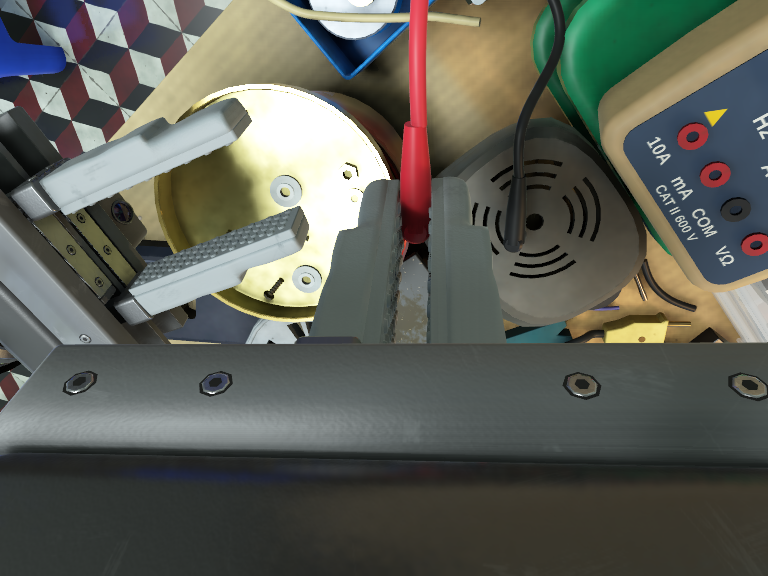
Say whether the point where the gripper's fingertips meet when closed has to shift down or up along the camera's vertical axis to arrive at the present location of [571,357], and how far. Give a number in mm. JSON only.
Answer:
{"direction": "down", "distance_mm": 34}

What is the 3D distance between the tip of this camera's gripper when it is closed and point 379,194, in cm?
1.9

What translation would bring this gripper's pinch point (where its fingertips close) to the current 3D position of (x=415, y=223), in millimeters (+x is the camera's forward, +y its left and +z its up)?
(-13, 1, -6)

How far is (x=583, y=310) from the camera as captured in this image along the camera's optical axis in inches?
10.15

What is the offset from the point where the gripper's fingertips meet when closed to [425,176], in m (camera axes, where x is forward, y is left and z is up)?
(-0.020, -0.001, 0.005)

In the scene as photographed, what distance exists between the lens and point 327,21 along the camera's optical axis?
0.951 ft

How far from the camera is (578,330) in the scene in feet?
1.31

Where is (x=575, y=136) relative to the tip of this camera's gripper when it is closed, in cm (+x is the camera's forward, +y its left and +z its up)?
(6.0, -7.0, 3.9)

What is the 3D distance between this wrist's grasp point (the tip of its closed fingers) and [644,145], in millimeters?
87

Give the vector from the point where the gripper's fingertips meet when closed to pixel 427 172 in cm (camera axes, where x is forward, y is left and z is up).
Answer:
(-2.0, -0.2, 0.6)

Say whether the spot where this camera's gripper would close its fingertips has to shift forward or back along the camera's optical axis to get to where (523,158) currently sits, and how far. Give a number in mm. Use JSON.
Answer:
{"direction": "forward", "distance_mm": 50}

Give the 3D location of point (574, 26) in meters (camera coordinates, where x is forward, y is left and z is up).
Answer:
(0.207, -0.075, 0.103)

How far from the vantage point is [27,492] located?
62 millimetres

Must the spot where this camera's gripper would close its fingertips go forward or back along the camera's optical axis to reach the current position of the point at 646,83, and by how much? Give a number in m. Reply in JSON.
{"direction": "forward", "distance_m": 0.023}

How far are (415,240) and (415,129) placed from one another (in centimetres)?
3.2

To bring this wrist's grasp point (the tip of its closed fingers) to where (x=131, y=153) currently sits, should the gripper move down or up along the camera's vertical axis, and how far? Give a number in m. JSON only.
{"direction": "up", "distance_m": 0.020}

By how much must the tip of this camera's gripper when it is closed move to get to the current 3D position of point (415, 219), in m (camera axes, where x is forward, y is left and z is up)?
(-0.014, 0.001, -0.005)

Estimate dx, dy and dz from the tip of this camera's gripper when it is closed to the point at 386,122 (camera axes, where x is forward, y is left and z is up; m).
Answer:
(0.175, 0.009, 0.081)
